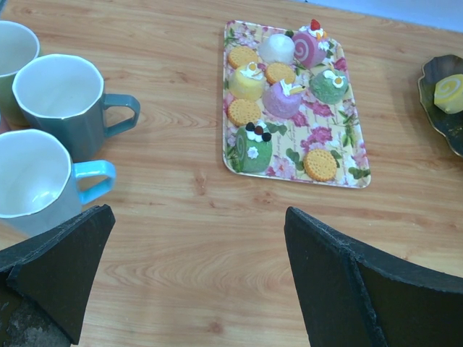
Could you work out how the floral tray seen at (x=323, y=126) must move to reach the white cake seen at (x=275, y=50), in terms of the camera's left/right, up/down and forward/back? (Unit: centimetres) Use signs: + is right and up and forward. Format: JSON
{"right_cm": -6.6, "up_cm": 12.7, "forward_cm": 2.4}
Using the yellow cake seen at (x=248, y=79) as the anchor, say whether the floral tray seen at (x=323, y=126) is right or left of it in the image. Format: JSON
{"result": "right"}
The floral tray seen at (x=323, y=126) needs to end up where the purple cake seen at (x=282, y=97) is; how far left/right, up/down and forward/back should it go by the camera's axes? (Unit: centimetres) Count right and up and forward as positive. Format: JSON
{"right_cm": -6.9, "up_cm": 3.7, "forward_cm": -2.7}
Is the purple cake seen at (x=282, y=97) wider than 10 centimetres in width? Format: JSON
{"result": false}
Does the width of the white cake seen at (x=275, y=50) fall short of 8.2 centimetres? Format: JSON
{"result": true}
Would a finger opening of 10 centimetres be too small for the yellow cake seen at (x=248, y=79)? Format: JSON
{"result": false}
